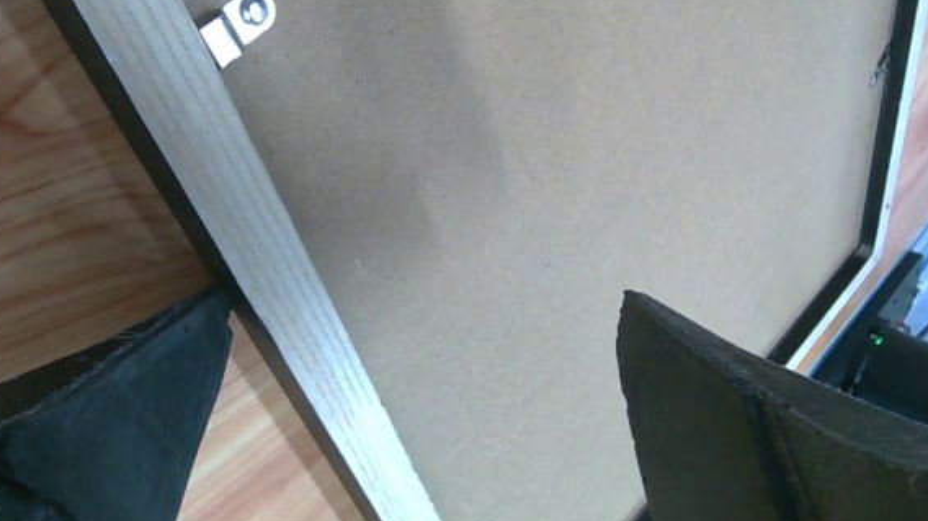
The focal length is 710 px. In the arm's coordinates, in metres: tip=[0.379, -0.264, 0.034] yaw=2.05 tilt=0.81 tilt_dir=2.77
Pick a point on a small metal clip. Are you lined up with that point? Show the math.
Small metal clip: at (245, 18)
Going straight down, the gripper lands at: (352, 266)
Offset right in the image ≈ -0.022 m
Offset up in the image ≈ 0.058 m
Image right, in the arm's axes = (cos(yaw), sin(yaw)) = (cos(2.05), sin(2.05)) = (-0.461, 0.887)
Image up, in the arm's axes = (-sin(yaw), cos(yaw)) = (-0.887, -0.461)
Move = offset right · image right + offset up · image up = -0.022 · (-0.461, 0.887) + 0.058 · (-0.887, -0.461) = (-0.041, -0.046) m
Goal = tip + move = (0.379, -0.264) + (-0.041, -0.046) = (0.338, -0.310) m
Distance to move = √((-0.041)² + (-0.046)²) = 0.062 m
Lined up (within 0.02 m)? 0.062 ≥ 0.02, so no
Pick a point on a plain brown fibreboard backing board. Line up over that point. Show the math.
Plain brown fibreboard backing board: at (557, 102)
Going straight down, the gripper lands at: (352, 266)
Offset right in the image ≈ 0.069 m
Offset up in the image ≈ 0.031 m
Image right, in the arm's axes = (cos(yaw), sin(yaw)) = (cos(2.05), sin(2.05)) = (-0.461, 0.887)
Image up, in the arm's axes = (-sin(yaw), cos(yaw)) = (-0.887, -0.461)
Move = offset right · image right + offset up · image up = 0.069 · (-0.461, 0.887) + 0.031 · (-0.887, -0.461) = (-0.059, 0.047) m
Goal = tip + move = (0.379, -0.264) + (-0.059, 0.047) = (0.320, -0.217) m
Distance to move = √((-0.059)² + 0.047²) = 0.075 m
Lined up before moving (within 0.02 m)? 0.075 ≥ 0.02, so no
